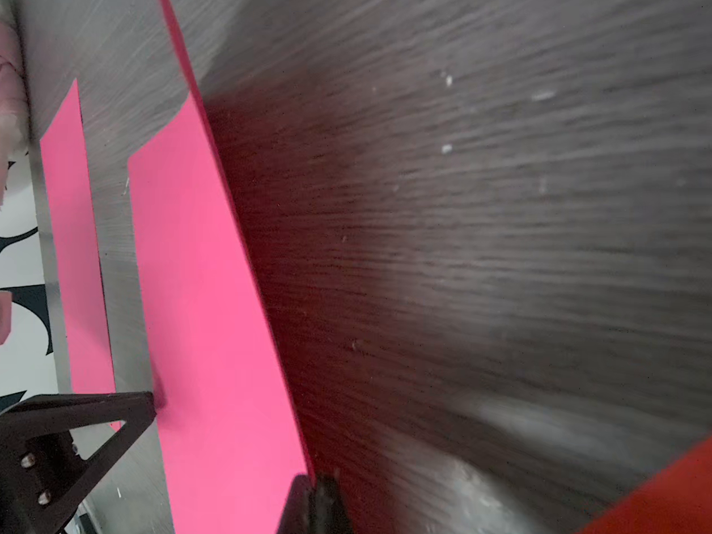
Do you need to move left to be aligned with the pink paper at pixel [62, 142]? yes
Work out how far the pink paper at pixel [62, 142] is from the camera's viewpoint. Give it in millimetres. 381 millimeters
